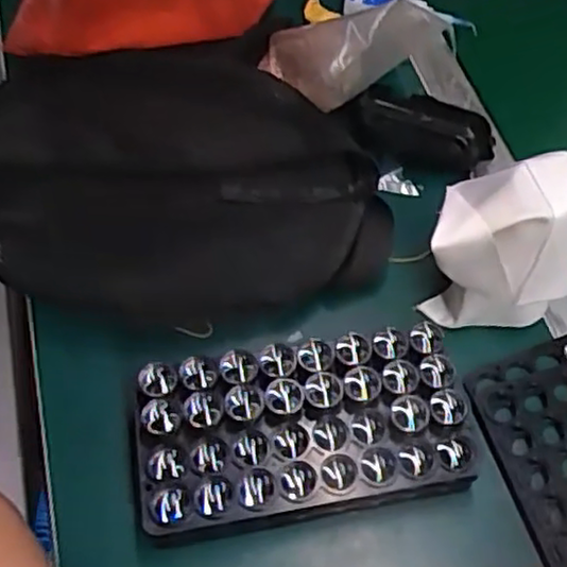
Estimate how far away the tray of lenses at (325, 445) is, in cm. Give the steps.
Edges: (133, 458), (467, 400)
Real span ≈ 20.3 cm
Apparent span = √((467 − 133)² + (458 − 400)²) = 339 px
Focal length ≈ 720 px
Distance = focal length × real span ÷ apparent span = 720 × 20.3 ÷ 339 = 43.1 cm
